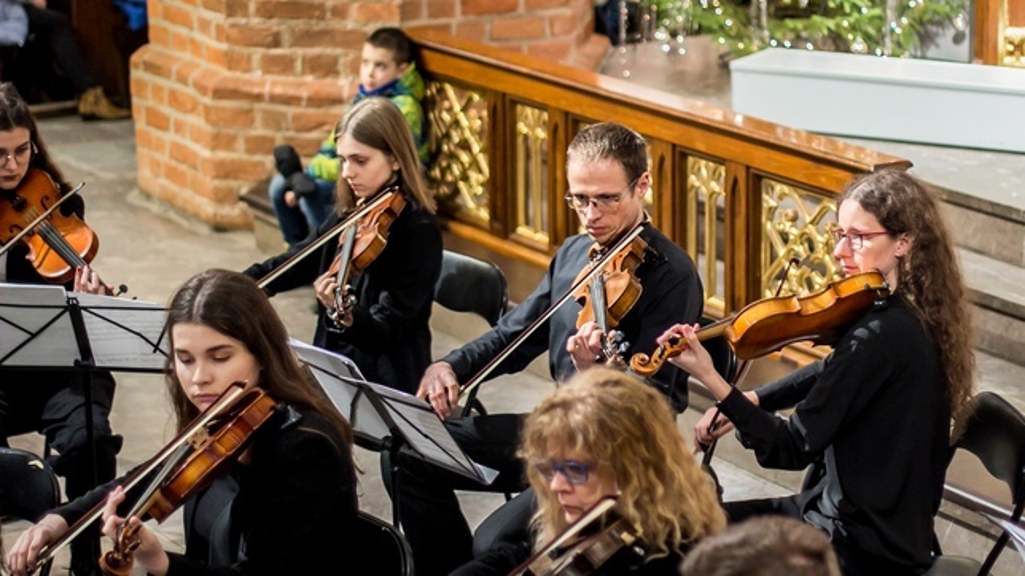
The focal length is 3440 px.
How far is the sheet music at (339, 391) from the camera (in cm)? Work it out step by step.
Edges: (302, 342), (379, 449)
Physical span: about 28.9 cm
Span in pixels = sqrt((379 - 302)^2 + (449 - 342)^2) = 132 px
Depth = focal length * physical span / span in pixels = 3440 * 28.9 / 132 = 753.2 cm
